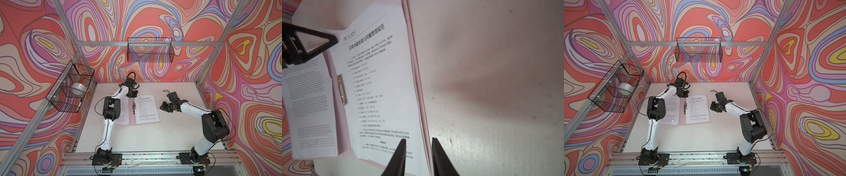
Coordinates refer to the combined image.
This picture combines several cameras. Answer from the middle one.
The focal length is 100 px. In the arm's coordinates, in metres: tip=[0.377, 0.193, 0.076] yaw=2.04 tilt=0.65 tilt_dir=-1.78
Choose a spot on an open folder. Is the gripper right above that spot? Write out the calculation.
Open folder: pixel (334, 97)
Where the gripper would land: (438, 120)
Gap right in the picture ~ -0.329 m
Gap up in the picture ~ 0.005 m
Picture right, in the arm's axes = (cos(yaw), sin(yaw)) = (cos(2.04), sin(2.04)) = (-0.452, 0.892)
Picture up, in the arm's axes = (-sin(yaw), cos(yaw)) = (-0.892, -0.452)
Move = gap right * picture right + gap up * picture up = -0.329 * (-0.452, 0.892) + 0.005 * (-0.892, -0.452) = (0.144, -0.296) m
Target = tip + move = (0.377, 0.193) + (0.144, -0.296) = (0.521, -0.103) m
Length of the move = sqrt(0.144**2 + (-0.296)**2) = 0.329 m
Lined up (within 0.02 m)? 0.329 >= 0.02, so no
